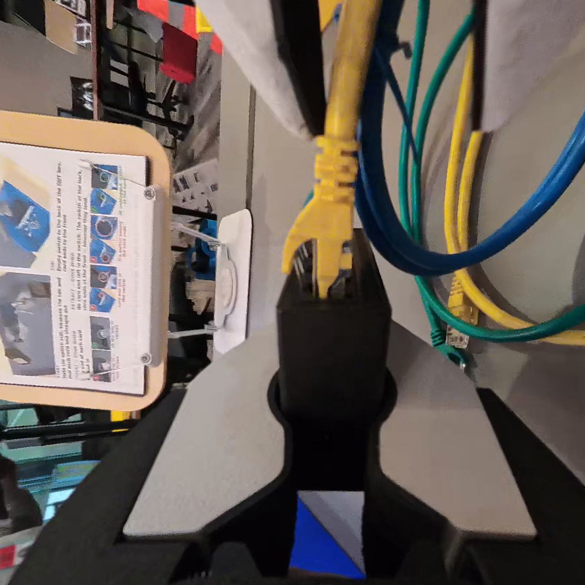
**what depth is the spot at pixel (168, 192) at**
48.1 cm

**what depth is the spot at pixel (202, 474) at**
6.9 cm

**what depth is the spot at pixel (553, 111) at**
17.6 cm

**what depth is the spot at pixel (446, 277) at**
22.2 cm

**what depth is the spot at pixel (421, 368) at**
9.5 cm

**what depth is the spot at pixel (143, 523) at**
6.1 cm

